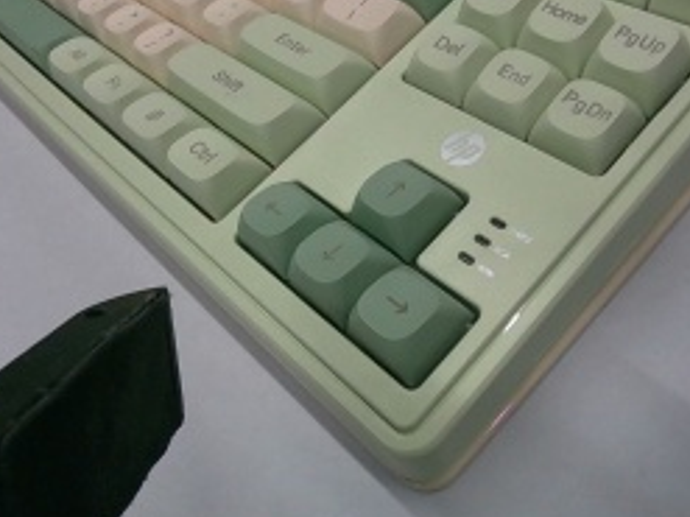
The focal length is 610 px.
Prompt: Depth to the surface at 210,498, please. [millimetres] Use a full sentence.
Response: The depth of the surface at 210,498 is 132mm.

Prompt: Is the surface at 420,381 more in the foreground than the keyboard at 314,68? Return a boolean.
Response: True

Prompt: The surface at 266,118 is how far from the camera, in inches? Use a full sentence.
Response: The range from the camera to the surface at 266,118 is 5.9in.

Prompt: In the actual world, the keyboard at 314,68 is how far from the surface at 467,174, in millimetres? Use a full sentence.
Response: The keyboard at 314,68 and the surface at 467,174 are 51mm apart.

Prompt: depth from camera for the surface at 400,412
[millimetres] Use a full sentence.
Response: Seen from the camera, the surface at 400,412 lies at a depth of 108mm.

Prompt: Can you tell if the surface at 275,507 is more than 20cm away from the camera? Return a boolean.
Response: False

